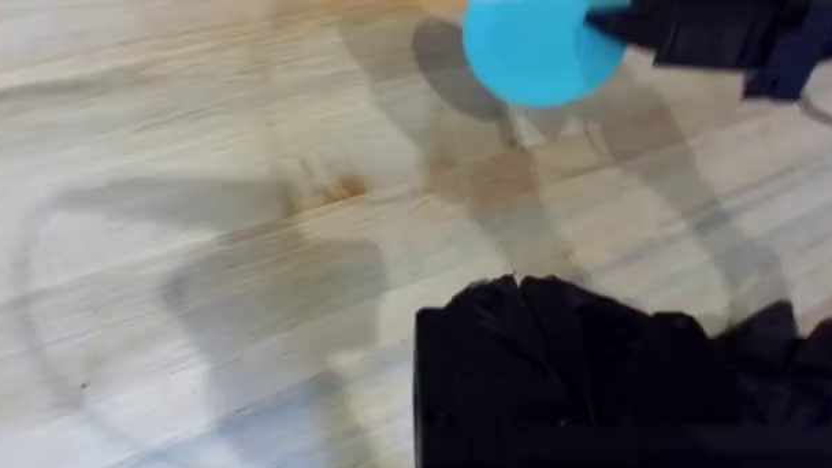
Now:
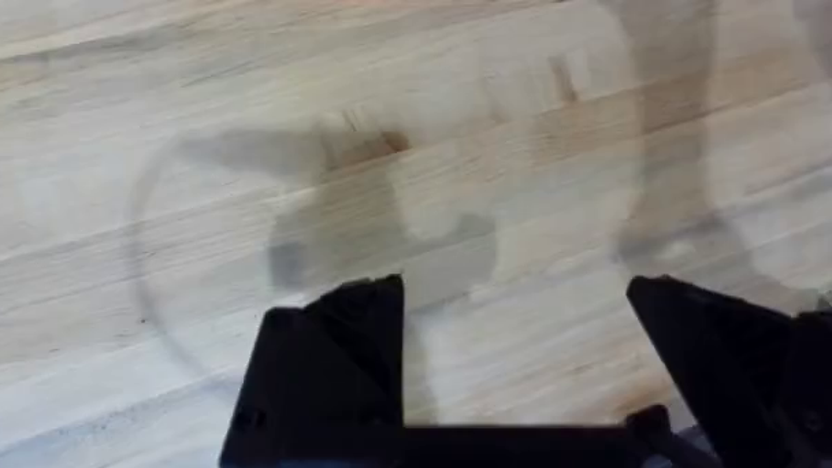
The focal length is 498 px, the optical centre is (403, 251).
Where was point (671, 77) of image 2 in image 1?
[593, 127]
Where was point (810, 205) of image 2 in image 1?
[710, 237]
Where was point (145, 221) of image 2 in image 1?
[89, 273]
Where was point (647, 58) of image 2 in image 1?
[573, 110]
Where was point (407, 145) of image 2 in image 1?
[363, 189]
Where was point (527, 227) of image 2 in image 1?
[477, 265]
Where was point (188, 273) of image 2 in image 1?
[137, 327]
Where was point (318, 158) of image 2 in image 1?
[275, 203]
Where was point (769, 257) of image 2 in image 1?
[682, 284]
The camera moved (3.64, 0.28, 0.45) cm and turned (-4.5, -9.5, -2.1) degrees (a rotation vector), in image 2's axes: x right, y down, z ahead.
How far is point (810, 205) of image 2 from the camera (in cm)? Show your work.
Match in image 1: (710, 237)
Lens distortion: small
Without the rotation = (710, 237) rotated by (4.5, 9.5, 2.1) degrees = (841, 208)
Shift in x = 841 - 810 = 31 px
Pixels from centre = 841 - 403 = 438 px
Depth = (focal length * move right - pixels from centre * move ahead) / shift = (498 * 3.64 - 438 * 0.45) / 31 = (1812.72 - 197.1) / 31 = 1615.62 / 31 = 52.1 cm
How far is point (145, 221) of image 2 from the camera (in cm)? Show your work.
Match in image 1: (89, 273)
Lens distortion: small
Without the rotation = (89, 273) rotated by (4.5, 9.5, 2.1) degrees = (194, 224)
Shift in x = 194 - 145 = 49 px
Pixels from centre = 194 - 403 = -209 px
Depth = (focal length * move right - pixels from centre * move ahead) / shift = (498 * 3.64 - (-209) * 0.45) / 49 = (1812.72 - (-94.05)) / 49 = 1906.77 / 49 = 38.9 cm
